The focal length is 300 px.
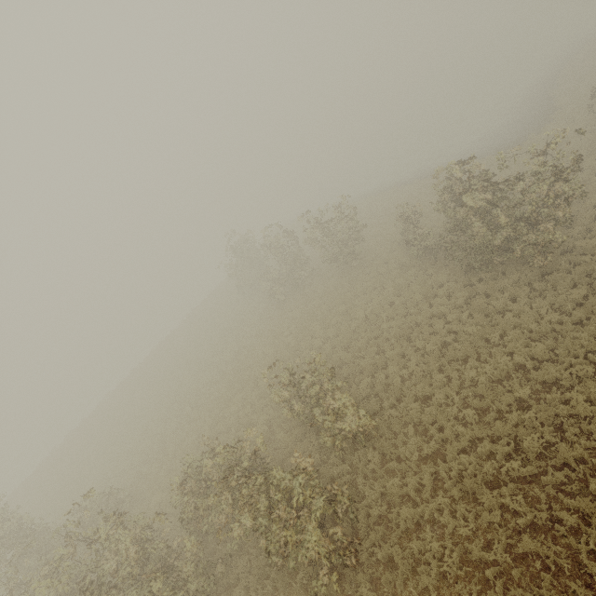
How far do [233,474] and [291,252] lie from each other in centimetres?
1851

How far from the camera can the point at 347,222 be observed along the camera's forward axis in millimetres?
22422

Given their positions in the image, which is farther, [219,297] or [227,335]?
[219,297]

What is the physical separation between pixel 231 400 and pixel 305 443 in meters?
7.71

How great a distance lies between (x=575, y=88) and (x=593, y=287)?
25.3 meters

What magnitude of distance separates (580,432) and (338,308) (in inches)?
516

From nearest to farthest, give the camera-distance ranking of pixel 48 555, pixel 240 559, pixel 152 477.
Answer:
pixel 240 559, pixel 48 555, pixel 152 477

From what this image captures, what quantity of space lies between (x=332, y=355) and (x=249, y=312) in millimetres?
13612

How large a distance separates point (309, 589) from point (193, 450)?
35.5 ft

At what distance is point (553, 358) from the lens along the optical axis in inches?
433

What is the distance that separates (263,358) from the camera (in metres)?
21.4

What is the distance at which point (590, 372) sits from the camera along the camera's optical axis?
970 cm

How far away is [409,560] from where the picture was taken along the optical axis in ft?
29.2

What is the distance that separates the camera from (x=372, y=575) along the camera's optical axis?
29.9 ft

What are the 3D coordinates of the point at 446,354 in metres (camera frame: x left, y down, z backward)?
(-6.68, 2.53, -13.41)

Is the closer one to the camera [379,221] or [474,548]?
[474,548]

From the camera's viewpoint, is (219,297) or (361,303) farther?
(219,297)

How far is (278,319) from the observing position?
24.3 meters

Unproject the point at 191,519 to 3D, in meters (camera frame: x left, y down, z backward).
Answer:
(4.07, 8.44, -11.37)

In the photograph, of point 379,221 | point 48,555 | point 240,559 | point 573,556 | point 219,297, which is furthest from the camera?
point 219,297

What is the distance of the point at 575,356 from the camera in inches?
419
